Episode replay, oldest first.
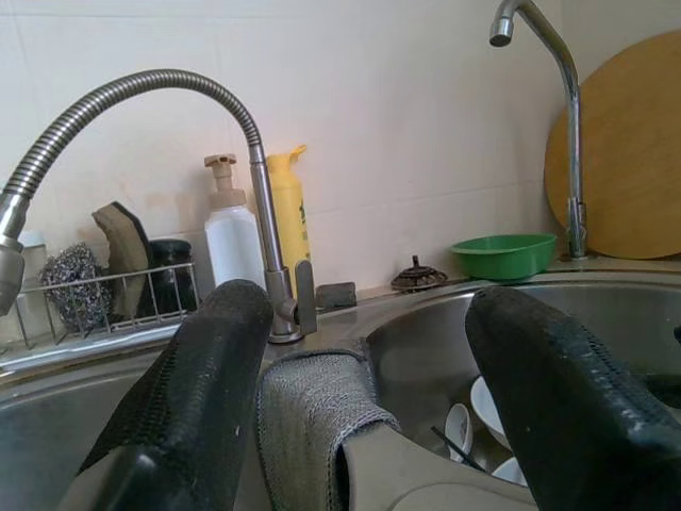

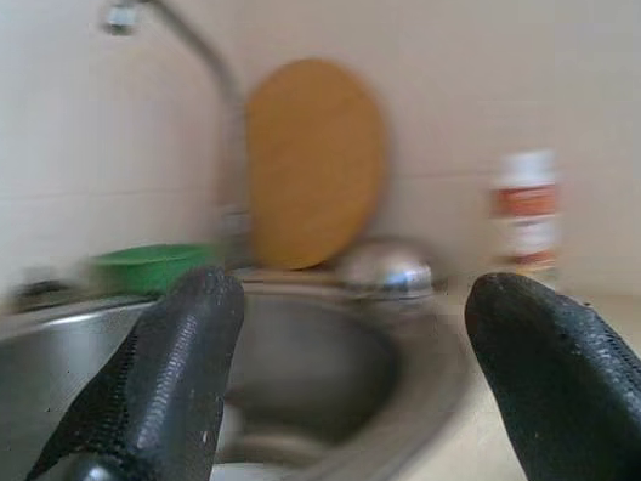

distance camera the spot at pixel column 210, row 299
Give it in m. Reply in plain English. Relative to the camera, the spot at pixel column 210, row 299 sits at a depth of 0.084 meters.
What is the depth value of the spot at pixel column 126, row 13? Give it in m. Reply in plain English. The spot at pixel column 126, row 13 sits 0.481 meters from the camera.
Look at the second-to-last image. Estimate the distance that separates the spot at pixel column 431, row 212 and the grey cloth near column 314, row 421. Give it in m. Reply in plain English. Straight-line distance, the spot at pixel column 431, row 212 to the grey cloth near column 314, row 421: 0.412 meters.
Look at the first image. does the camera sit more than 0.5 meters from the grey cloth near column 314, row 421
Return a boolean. False
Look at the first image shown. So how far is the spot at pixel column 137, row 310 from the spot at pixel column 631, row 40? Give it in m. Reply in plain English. As the crow flies, the spot at pixel column 137, row 310 to the spot at pixel column 631, row 40 is 0.723 meters.
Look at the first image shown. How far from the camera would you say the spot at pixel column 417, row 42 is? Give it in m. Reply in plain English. The spot at pixel column 417, row 42 sits 0.602 meters from the camera.
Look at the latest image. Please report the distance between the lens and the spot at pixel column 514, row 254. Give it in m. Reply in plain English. Along the camera's viewing axis, the spot at pixel column 514, row 254 is 0.450 meters out.
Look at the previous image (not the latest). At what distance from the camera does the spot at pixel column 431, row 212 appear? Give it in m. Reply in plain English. The camera is separated from the spot at pixel column 431, row 212 by 0.636 meters.
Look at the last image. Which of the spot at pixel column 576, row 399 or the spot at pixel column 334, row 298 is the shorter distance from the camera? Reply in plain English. Measured from the camera, the closer of the spot at pixel column 576, row 399 and the spot at pixel column 334, row 298 is the spot at pixel column 576, row 399.
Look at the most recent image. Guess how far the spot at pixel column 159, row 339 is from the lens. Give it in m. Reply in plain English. Seen from the camera, the spot at pixel column 159, row 339 lies at a depth of 0.070 meters.
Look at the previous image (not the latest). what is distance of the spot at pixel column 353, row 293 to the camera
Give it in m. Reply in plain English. The range from the camera to the spot at pixel column 353, row 293 is 0.552 meters.
